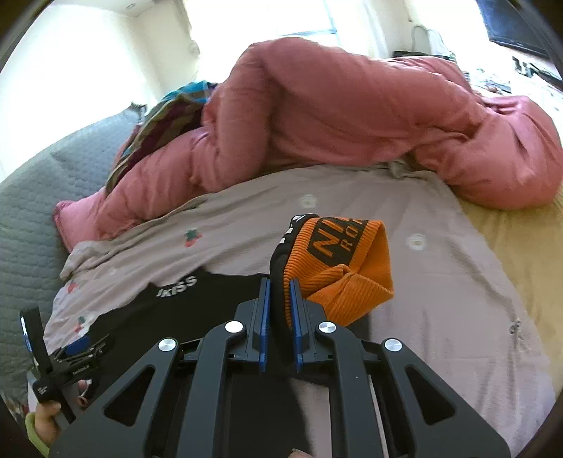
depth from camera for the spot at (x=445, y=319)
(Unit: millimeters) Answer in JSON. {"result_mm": 196}
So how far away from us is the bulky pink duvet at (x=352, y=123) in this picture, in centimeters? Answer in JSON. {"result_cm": 37.4}
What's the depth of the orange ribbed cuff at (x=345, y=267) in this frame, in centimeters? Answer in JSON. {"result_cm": 11.9}
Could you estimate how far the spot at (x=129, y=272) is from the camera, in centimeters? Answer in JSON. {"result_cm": 46.9}
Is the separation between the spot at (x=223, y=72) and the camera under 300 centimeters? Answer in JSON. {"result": true}
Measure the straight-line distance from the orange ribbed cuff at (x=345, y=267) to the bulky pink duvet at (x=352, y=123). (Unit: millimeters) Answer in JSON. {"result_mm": 363}
